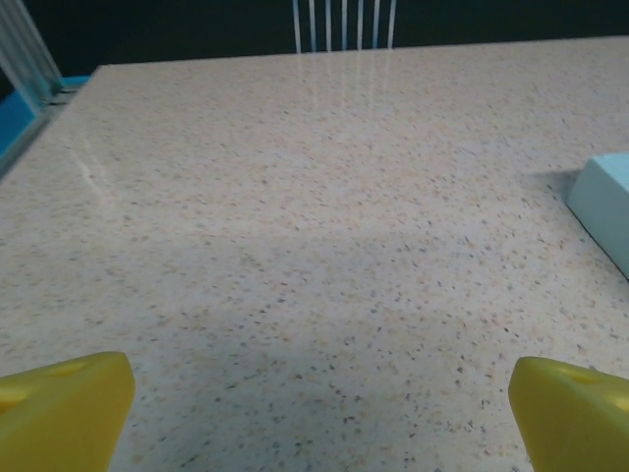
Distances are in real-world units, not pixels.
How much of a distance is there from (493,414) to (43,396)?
0.176 m

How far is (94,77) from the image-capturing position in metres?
0.448

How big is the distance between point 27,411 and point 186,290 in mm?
168

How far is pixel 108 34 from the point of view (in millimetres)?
449

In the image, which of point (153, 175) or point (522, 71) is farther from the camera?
point (522, 71)

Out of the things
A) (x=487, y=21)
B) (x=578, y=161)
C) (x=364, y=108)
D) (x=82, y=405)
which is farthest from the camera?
(x=487, y=21)

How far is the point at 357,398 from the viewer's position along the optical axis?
0.597ft

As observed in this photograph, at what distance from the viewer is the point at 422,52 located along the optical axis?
0.452 meters

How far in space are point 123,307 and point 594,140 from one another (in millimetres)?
378

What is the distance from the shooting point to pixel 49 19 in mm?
436

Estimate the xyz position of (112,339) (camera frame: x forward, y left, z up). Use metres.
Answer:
(0.210, 0.111, -0.058)

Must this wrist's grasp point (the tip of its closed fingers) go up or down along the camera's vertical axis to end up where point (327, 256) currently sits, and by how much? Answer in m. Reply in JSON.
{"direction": "up", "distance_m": 0.021}

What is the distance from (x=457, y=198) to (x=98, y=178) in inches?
11.13

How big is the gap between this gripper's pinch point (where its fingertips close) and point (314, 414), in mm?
98

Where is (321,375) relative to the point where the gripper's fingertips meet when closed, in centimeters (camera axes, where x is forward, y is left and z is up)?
(9.8, -0.2, -3.5)

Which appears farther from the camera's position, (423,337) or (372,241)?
(372,241)

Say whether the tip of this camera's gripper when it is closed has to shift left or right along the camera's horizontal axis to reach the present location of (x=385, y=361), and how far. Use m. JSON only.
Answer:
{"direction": "right", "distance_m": 0.035}

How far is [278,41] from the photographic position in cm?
45.7

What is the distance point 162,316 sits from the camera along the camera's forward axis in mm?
218

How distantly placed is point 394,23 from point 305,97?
0.160 metres

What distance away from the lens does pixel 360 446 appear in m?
0.168

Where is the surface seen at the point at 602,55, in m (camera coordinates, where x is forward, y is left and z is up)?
(0.425, -0.324, 0.202)

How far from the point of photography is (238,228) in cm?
26.4

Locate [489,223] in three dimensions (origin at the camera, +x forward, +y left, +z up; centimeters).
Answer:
(25.6, -11.8, 0.8)

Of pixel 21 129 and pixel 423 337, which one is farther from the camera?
pixel 21 129

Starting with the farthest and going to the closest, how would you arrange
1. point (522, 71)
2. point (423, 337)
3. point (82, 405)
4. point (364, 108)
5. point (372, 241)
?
point (522, 71) → point (364, 108) → point (372, 241) → point (423, 337) → point (82, 405)

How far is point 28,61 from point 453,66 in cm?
48.9
